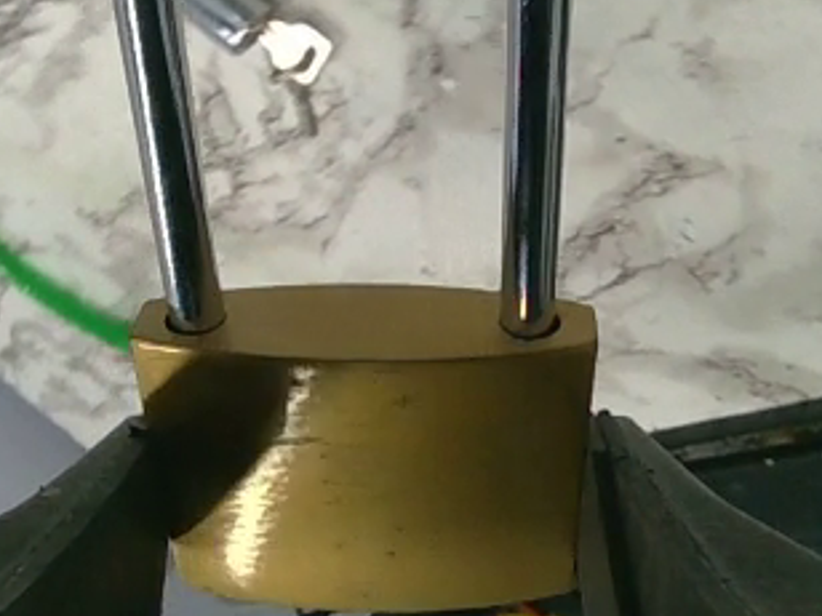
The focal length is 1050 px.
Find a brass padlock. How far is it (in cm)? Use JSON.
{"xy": [377, 444], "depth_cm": 12.8}
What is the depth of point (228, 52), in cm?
38.6
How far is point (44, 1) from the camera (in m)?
0.408
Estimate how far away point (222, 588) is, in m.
0.143
